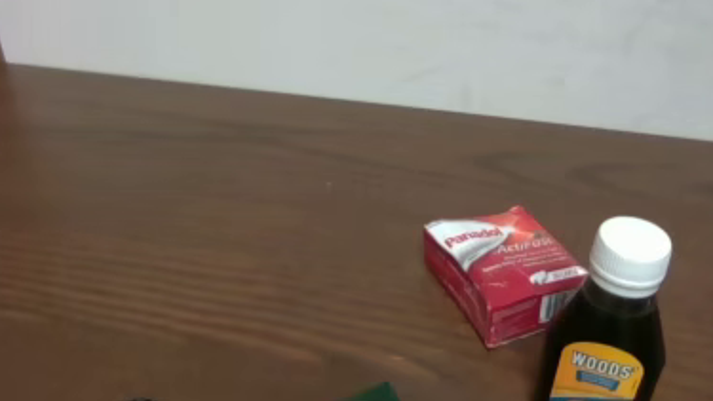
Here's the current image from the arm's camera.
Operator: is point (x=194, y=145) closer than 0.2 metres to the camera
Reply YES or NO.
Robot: NO.
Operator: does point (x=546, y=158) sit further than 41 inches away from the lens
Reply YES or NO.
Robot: NO.
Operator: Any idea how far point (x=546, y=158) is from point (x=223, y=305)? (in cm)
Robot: About 30.4 centimetres.
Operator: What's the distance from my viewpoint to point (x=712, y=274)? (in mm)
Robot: The camera is 383 millimetres from point (x=712, y=274).
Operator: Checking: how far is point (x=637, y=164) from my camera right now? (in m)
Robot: Roughly 0.520 metres from the viewpoint.
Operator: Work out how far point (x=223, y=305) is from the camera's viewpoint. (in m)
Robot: Maybe 0.373 metres.
